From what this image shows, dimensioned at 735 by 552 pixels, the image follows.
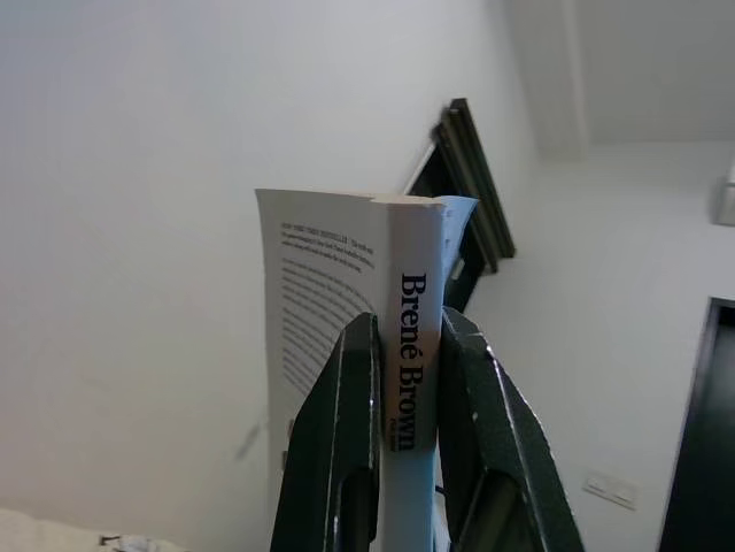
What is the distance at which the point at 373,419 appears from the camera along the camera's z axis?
0.231 ft

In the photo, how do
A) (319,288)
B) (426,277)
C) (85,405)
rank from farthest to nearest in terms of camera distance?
(85,405) > (319,288) > (426,277)

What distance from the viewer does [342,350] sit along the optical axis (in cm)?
8.4

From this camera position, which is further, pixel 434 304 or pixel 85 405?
pixel 85 405

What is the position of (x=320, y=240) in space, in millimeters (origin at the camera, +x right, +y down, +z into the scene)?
(-16, -10, 146)

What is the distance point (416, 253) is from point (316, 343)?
0.291 ft

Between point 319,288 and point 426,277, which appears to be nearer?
point 426,277

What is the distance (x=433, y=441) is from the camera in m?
0.092

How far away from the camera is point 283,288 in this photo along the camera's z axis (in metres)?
0.188

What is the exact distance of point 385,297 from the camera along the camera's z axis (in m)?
0.088

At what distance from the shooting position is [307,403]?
7.4 centimetres

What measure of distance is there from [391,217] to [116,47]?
0.951m

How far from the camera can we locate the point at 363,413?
0.071 m

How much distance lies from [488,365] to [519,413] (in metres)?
0.011

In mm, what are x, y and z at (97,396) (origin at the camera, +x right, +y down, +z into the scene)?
(-509, 227, 852)

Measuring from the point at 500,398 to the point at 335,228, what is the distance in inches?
2.85

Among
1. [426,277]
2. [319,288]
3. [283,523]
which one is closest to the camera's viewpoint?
[283,523]

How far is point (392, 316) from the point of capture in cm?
8.7

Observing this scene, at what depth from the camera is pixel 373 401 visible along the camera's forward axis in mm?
73

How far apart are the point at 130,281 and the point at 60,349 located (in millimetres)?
162

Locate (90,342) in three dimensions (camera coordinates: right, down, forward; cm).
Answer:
(-51.2, 12.5, 83.6)
